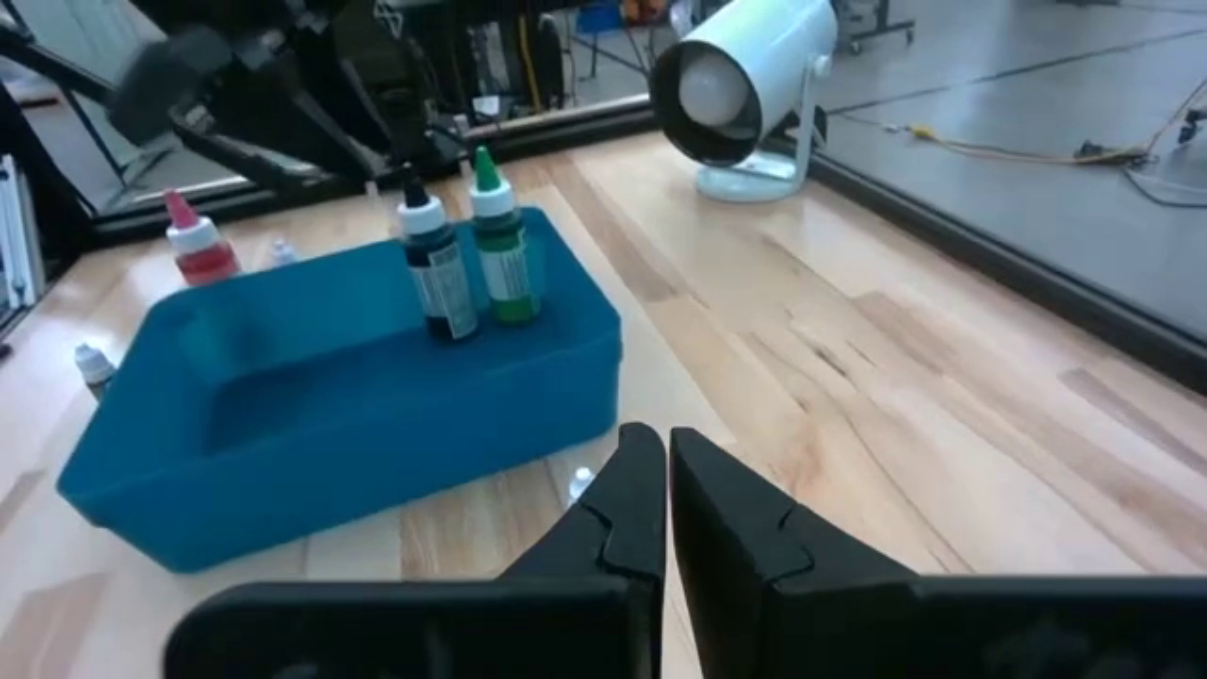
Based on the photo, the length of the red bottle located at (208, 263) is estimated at 62 mm.
